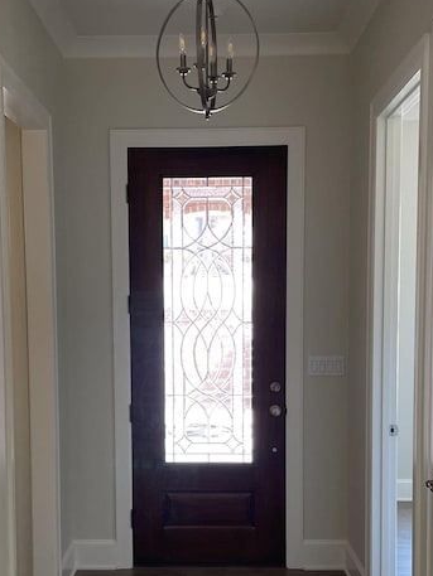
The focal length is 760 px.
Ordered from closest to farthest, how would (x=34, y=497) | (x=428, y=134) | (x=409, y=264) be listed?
(x=428, y=134), (x=34, y=497), (x=409, y=264)

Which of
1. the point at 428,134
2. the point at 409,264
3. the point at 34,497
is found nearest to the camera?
the point at 428,134

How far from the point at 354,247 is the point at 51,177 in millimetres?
1603

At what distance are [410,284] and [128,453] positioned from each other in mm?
2951

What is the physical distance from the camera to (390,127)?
11.7 feet

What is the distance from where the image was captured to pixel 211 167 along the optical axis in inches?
166

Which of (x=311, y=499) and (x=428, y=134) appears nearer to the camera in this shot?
(x=428, y=134)

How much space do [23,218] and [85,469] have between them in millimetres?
1435

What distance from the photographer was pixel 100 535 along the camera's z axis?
4141 millimetres

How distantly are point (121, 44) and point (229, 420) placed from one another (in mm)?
2089

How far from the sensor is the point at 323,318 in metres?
4.19

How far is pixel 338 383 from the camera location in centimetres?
419

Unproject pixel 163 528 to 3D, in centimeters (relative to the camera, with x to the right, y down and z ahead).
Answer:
(-30, 137, 417)

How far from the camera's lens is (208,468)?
417 cm

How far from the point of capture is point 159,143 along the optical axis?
4.18 metres

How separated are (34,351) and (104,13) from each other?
1.67m

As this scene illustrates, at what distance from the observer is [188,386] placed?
415 cm

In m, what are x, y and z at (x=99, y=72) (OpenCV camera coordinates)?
(-0.63, -1.14, 4.20)

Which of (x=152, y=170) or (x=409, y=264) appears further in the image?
(x=409, y=264)

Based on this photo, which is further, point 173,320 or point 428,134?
point 173,320

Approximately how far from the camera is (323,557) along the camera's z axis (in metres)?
4.14

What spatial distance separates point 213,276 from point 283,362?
24.0 inches

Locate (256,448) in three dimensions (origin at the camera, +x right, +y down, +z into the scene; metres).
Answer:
(0.23, 0.90, 4.16)
